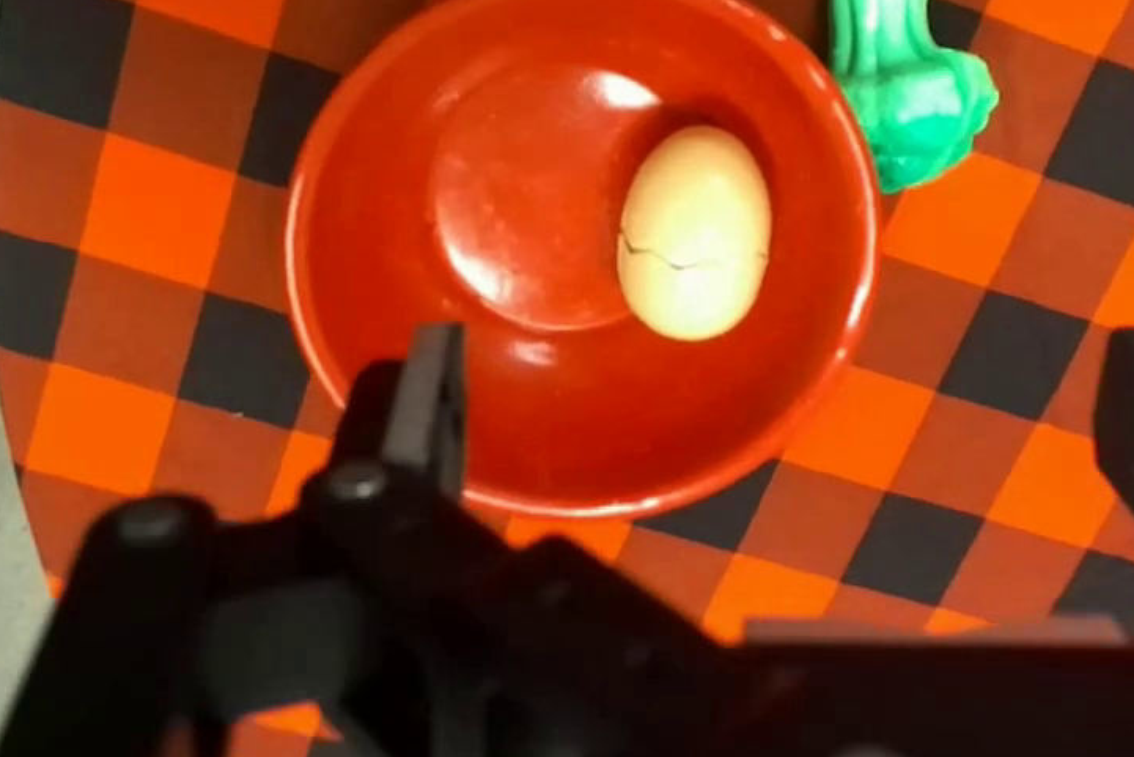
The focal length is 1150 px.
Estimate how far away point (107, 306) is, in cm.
37.4
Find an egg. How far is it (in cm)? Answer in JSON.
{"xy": [694, 235], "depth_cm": 32.9}
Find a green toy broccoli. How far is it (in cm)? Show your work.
Location: (905, 82)
Endpoints: (846, 98), (962, 50)
Apparent size = √((962 − 846)² + (98 − 50)²) = 126 px
True size ≈ 3.3 cm
Distance from the camera = focal length × true size ÷ apparent size = 1150 × 3.3 ÷ 126 = 30.1 cm
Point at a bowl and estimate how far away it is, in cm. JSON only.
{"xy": [527, 186], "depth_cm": 36.6}
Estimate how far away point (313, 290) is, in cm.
32.7
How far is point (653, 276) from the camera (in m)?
0.335
